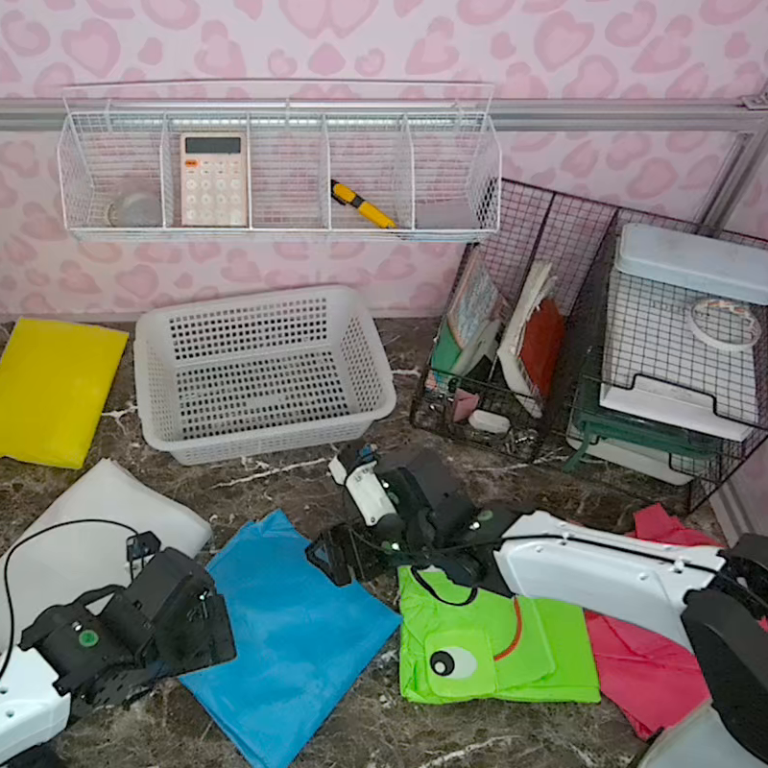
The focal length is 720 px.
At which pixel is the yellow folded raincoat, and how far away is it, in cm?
(45, 401), 111.8 cm
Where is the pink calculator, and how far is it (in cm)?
(213, 167), 95.3 cm
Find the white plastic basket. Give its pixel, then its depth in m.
(235, 375), 1.147 m
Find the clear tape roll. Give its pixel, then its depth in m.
(132, 208), 0.940 m
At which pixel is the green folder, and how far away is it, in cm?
(448, 353), 112.0 cm
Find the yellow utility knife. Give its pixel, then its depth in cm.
(342, 193), 99.7 cm
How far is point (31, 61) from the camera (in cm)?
93.8
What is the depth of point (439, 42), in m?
0.928
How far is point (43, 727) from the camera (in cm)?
53.0
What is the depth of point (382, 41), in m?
0.929
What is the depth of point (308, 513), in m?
0.995
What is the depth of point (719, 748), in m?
0.535
